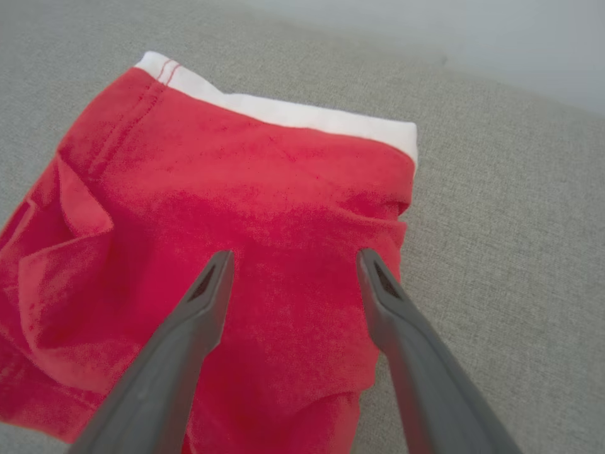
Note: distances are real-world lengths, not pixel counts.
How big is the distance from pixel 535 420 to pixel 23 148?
0.341 m

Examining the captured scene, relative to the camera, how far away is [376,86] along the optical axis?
8.70 inches

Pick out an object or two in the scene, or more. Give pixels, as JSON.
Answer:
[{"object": "garment", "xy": [254, 189]}]

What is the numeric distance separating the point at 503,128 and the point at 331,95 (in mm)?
114

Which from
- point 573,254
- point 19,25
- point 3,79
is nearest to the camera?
point 573,254

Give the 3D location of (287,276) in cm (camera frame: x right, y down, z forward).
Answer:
(-0.7, 2.2, 13.6)

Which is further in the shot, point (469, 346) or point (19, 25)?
point (19, 25)

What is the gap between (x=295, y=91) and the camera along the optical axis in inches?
8.69

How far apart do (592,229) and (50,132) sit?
0.346 meters

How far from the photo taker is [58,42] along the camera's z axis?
26.6 cm

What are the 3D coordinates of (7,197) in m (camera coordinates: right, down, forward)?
(-0.192, -0.020, 0.198)

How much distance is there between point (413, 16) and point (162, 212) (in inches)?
14.57

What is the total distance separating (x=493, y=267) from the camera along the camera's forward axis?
0.157m

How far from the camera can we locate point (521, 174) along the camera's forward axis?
0.598ft

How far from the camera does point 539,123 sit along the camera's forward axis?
20.1cm

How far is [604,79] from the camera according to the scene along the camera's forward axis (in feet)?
1.006

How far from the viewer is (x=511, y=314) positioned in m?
0.146

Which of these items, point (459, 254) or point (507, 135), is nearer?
point (459, 254)
